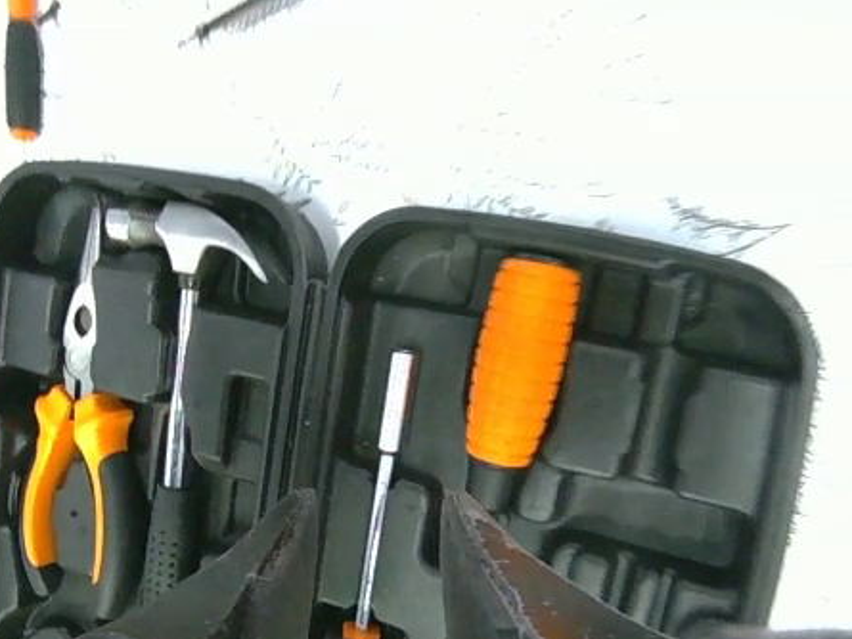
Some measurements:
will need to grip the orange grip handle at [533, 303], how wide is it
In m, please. about 0.026 meters
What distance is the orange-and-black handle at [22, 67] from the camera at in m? about 0.302 meters
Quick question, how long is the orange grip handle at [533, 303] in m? about 0.061 meters
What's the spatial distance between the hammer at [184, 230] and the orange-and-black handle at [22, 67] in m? about 0.115 meters
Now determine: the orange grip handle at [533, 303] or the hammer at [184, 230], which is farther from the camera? the hammer
